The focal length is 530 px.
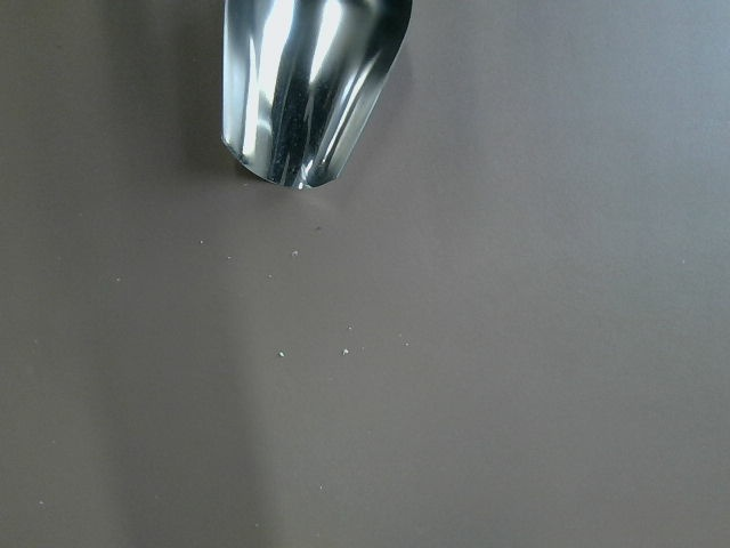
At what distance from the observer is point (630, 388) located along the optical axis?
1.121 feet

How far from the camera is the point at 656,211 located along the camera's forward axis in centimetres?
33.5

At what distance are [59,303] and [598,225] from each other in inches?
13.14

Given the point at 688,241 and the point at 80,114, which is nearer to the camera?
the point at 80,114

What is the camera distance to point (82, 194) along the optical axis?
31.2 cm

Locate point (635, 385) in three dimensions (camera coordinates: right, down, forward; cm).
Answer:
(17.5, 7.3, 34.2)

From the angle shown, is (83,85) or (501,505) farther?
(501,505)

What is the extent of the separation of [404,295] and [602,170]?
0.147 meters

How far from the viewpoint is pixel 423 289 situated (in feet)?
1.080

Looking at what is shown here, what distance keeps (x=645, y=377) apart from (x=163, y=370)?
305 millimetres

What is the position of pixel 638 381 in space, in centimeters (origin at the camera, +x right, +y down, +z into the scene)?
(17.6, 7.1, 34.2)

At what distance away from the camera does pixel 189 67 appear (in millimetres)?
311

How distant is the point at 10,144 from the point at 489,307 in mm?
303

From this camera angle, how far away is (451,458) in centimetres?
33.7

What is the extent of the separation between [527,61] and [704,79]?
0.377 feet

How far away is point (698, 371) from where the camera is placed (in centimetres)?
34.4

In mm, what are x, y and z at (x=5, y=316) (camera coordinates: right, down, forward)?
(-215, 26, 313)

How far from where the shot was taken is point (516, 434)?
13.35 inches

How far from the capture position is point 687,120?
333 mm

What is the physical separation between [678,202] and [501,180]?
0.116m
